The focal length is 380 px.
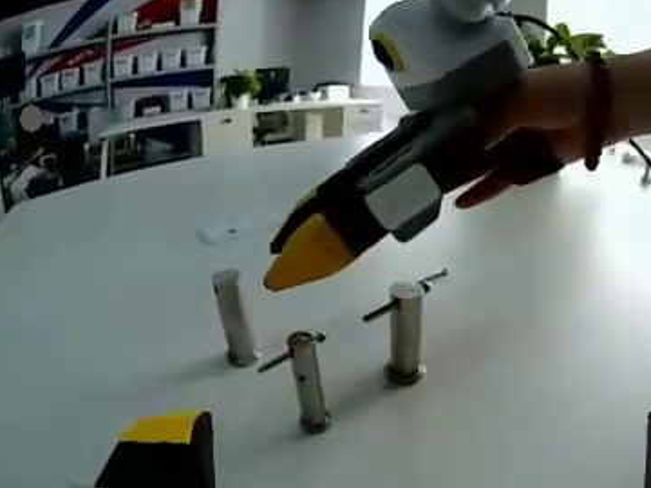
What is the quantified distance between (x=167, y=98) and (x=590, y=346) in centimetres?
527.4

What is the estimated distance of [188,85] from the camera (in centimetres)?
463.7

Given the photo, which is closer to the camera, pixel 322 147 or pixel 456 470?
pixel 456 470

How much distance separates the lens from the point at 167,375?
0.248m

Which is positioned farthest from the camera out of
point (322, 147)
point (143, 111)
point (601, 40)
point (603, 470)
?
point (143, 111)

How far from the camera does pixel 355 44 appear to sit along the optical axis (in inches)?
170.55

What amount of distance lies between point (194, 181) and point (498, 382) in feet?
2.265

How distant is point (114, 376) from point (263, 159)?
2.353 ft

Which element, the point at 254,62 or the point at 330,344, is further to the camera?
the point at 254,62

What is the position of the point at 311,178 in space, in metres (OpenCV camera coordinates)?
(-0.028, -0.123, 0.716)

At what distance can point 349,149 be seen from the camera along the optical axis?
987 millimetres

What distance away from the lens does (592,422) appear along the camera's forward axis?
0.171 m

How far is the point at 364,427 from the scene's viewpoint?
0.200 metres

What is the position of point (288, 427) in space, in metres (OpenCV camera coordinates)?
(-0.026, 0.105, 0.204)

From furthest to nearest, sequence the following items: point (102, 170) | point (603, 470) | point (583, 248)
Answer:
point (102, 170) > point (583, 248) > point (603, 470)

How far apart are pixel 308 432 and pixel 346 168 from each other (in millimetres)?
157

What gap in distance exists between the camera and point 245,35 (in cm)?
486.3

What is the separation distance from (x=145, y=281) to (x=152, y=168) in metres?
0.643

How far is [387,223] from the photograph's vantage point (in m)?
0.185

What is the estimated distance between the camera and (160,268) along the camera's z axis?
15.84 inches

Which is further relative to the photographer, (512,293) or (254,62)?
(254,62)

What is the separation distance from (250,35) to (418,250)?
554.6 cm

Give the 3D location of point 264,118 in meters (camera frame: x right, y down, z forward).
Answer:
(-0.760, -1.449, 4.308)
